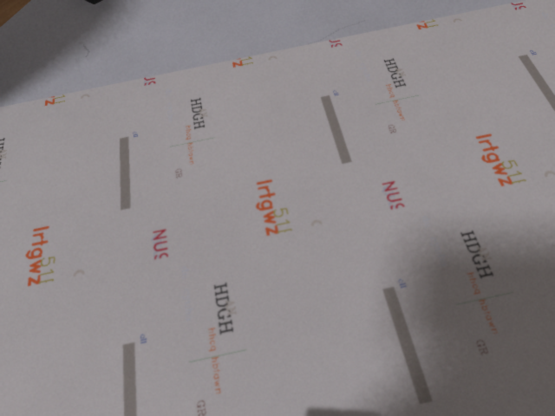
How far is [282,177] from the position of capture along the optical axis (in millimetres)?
120

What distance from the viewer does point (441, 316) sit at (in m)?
0.10

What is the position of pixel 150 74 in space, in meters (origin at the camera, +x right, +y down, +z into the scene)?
(-0.042, -0.044, 0.144)

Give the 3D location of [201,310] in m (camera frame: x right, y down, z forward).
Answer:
(-0.018, 0.024, 0.104)

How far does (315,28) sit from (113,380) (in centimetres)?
12.1

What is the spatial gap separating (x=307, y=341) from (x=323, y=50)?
9.2 centimetres

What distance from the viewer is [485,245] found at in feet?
0.35

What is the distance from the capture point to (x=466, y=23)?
143 millimetres

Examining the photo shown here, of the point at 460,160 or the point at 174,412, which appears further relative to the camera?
the point at 460,160

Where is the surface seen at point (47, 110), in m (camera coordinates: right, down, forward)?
(-0.073, -0.031, 0.140)

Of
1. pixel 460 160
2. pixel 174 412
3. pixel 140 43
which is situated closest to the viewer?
pixel 174 412

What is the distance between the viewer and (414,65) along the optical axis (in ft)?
0.45

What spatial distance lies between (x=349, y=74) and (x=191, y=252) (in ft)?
0.24

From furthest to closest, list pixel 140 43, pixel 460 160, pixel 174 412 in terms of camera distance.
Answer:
1. pixel 140 43
2. pixel 460 160
3. pixel 174 412

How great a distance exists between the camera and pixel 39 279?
11.2 cm

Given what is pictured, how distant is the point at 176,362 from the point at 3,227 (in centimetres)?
6.4

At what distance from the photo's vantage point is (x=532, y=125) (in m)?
0.12

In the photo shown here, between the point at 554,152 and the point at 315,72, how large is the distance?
7.1cm

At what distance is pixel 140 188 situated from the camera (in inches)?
4.83

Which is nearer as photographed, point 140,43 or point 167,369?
point 167,369

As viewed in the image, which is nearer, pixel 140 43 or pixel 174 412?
pixel 174 412

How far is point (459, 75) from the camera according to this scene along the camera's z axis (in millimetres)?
132

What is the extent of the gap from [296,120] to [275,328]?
6.1 centimetres
